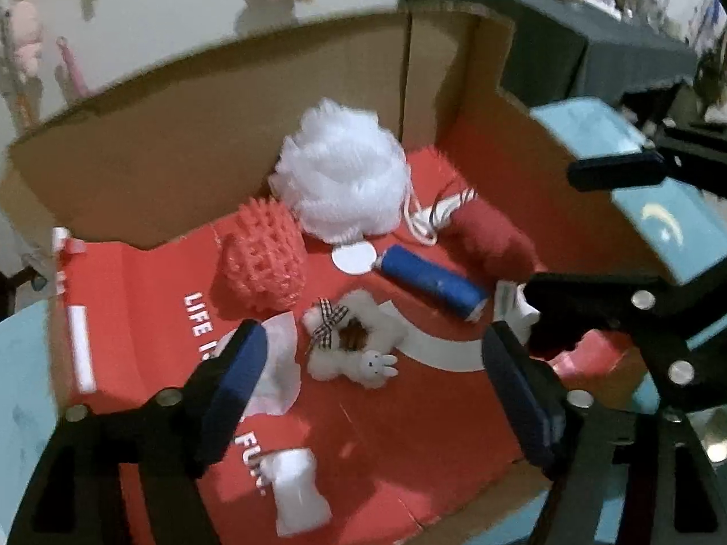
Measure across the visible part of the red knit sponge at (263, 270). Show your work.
Physical size ~ 6.9 cm
Edges: (260, 310), (271, 199)
Apparent size = sqrt((271 - 260)**2 + (310 - 199)**2) = 112 px
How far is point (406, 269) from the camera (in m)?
0.23
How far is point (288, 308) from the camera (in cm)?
20.1
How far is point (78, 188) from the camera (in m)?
0.17
